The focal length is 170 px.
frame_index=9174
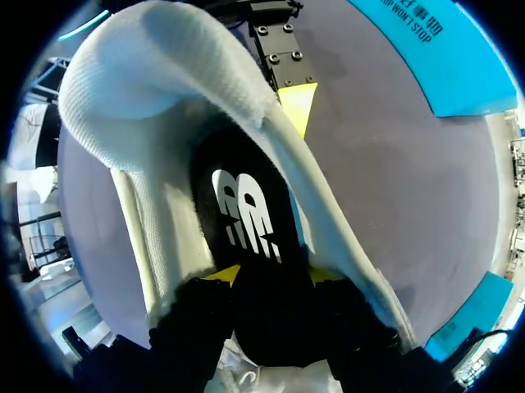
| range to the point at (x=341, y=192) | 12.8 cm |
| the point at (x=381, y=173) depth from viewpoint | 12.6 cm |
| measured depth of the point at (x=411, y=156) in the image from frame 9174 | 12.4 cm |
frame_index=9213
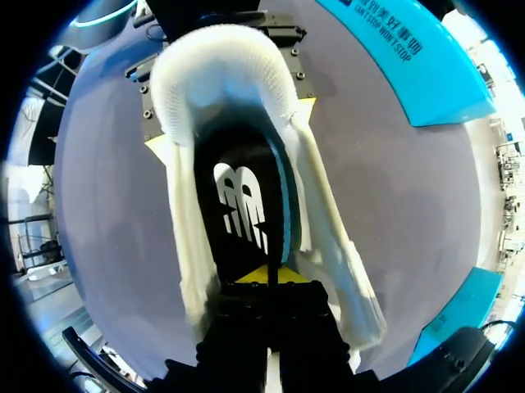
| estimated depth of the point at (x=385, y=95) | 16.6 cm |
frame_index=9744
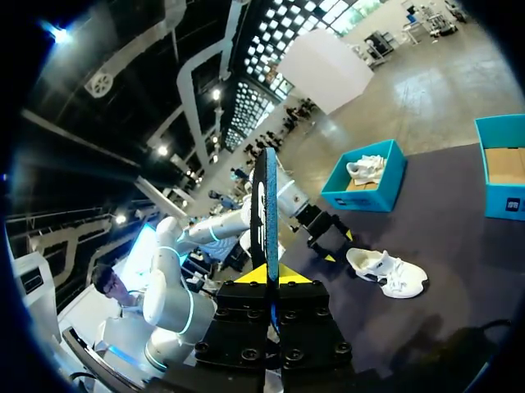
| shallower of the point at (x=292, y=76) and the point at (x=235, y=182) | the point at (x=292, y=76) |
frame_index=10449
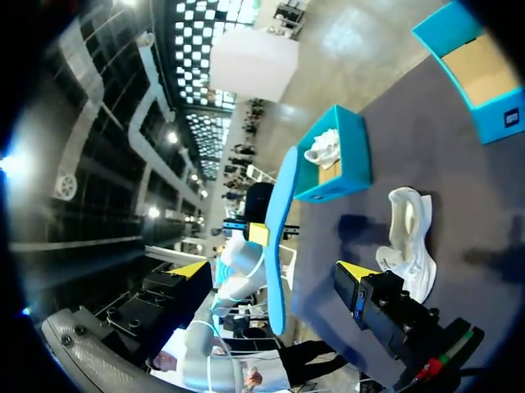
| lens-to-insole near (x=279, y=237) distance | 19.0 cm |
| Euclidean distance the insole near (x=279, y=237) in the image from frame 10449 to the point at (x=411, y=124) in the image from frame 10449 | 50.4 cm |
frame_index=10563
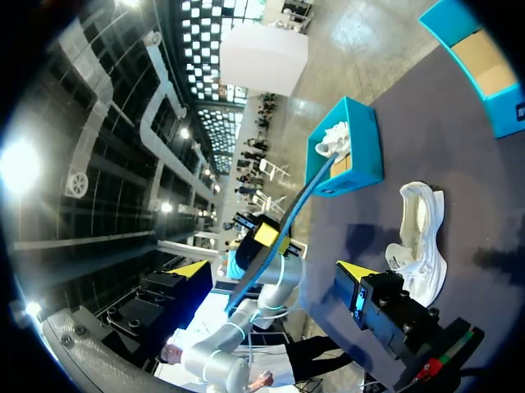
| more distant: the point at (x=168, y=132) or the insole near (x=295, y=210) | the point at (x=168, y=132) |
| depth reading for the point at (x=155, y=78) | 380.0 cm |
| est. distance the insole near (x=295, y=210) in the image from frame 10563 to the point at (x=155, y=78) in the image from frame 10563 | 705.2 cm |
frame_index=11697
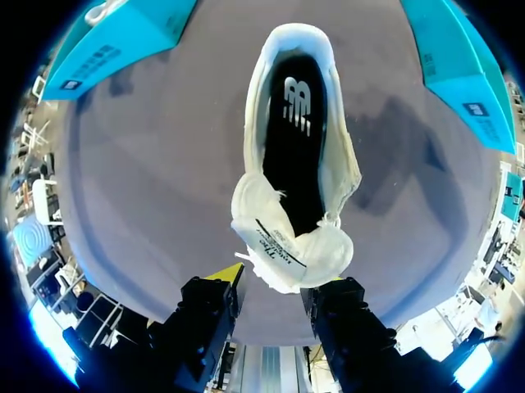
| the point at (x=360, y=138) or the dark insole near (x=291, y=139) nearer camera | the dark insole near (x=291, y=139) |
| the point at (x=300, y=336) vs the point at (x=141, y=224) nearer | the point at (x=141, y=224) |
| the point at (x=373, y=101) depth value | 17.9 cm |
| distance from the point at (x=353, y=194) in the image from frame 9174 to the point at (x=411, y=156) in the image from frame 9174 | 8.0 cm |
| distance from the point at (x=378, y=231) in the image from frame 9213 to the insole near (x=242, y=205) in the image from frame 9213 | 14.9 cm |
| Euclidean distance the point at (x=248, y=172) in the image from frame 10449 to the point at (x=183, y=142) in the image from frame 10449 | 451.6 cm |
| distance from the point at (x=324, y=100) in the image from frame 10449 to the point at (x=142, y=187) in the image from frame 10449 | 649.7 cm |
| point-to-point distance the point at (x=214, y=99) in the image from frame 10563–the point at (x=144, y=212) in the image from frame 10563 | 554.1 cm |
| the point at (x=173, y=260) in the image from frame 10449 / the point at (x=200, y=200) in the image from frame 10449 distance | 301.9 cm |
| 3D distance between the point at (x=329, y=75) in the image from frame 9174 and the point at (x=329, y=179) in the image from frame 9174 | 9.7 cm |
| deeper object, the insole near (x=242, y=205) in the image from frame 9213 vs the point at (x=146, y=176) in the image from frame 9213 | the point at (x=146, y=176) in the image from frame 9213 |
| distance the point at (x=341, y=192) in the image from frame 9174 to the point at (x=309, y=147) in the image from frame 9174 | 4.3 cm |
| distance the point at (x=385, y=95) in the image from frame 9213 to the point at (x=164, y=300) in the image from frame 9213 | 37.9 cm |
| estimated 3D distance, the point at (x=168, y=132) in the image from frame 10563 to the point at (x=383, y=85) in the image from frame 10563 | 718.6 cm |
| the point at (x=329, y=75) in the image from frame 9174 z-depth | 11.9 cm |
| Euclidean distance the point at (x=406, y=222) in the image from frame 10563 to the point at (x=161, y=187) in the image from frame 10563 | 743.3 cm |
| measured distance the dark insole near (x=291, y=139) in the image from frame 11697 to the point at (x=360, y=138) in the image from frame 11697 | 10.5 cm |
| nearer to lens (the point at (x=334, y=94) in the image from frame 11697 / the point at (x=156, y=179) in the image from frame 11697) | the point at (x=334, y=94) in the image from frame 11697 |
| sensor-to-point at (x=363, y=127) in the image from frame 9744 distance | 296.0 cm |
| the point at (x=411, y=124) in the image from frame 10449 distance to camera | 34.9 cm |
